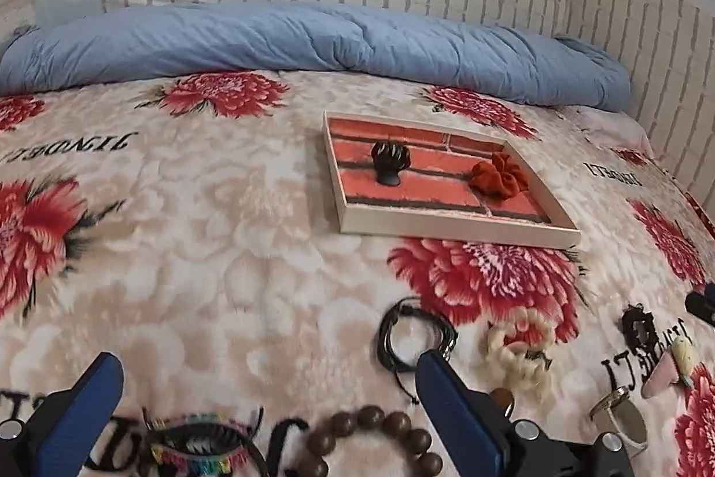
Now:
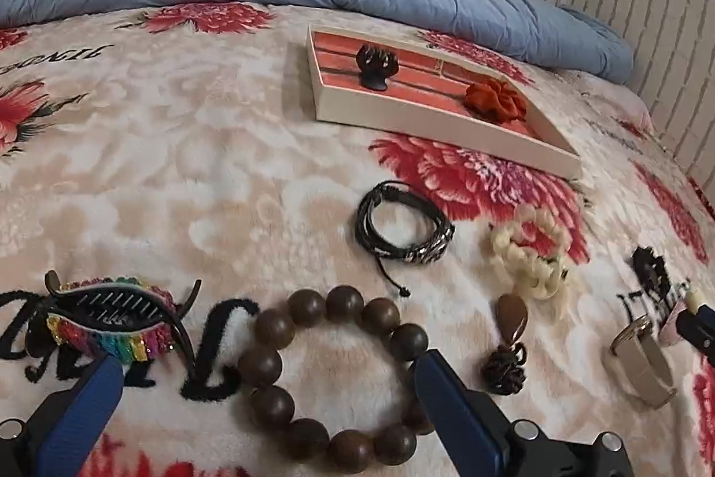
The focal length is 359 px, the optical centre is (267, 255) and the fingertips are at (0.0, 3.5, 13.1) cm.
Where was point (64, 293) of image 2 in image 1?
[161, 429]
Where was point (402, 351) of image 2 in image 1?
[412, 447]
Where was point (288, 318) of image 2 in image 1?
[331, 434]
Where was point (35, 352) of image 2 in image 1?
[140, 469]
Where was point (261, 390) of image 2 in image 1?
out of view
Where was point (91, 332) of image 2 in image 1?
[190, 459]
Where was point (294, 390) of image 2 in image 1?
out of view
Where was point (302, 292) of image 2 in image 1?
[340, 413]
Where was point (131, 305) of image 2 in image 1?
[215, 435]
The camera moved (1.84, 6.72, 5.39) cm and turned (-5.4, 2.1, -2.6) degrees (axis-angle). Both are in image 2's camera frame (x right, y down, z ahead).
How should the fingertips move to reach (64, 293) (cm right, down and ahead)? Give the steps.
Match in image 1: (161, 429)
Lens distortion: too large to triangulate
Depth by eye ≈ 14.9 cm
Right of the camera ≈ -9.6 cm
Down from the camera ≈ 1.8 cm
Offset = (right, down, depth) − fingertips = (-9.6, 1.8, 14.9) − (0.0, 3.5, 13.1) = (-9.6, -1.7, 1.8) cm
Would the fingertips close on that exact spot? no
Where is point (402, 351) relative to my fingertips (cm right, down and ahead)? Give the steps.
Match in image 1: (412, 447)
Lens distortion: too large to triangulate
Depth by eye ≈ 16.0 cm
Right of the camera ≈ 6.5 cm
Down from the camera ≈ 4.7 cm
Offset = (right, down, depth) − fingertips = (6.5, 4.7, 16.0) − (0.0, 3.5, 13.1) = (6.5, 1.2, 2.9) cm
Would the fingertips close on that exact spot? no
